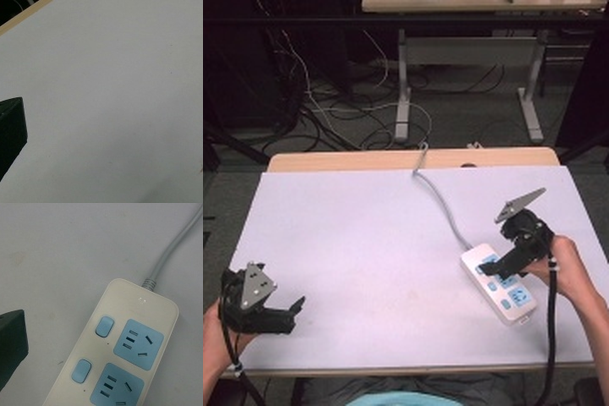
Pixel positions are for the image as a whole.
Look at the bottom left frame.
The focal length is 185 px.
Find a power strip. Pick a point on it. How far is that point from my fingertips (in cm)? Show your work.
Where the fingertips would meet: pixel (114, 315), depth ≈ 11.2 cm
Power strip: pixel (123, 351), depth ≈ 15.4 cm
Forward = object depth - fingertip depth = 15.4 - 11.2 = 4.2 cm
Right of the fingertips ≈ 1.2 cm
Down from the fingertips ≈ 3.3 cm
Total distance = √(forward² + right² + down²) = √(4.2² + 1.2² + 3.3²) = 5.5 cm
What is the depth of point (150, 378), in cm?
14.7
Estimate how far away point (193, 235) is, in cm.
21.7
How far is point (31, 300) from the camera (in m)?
0.202
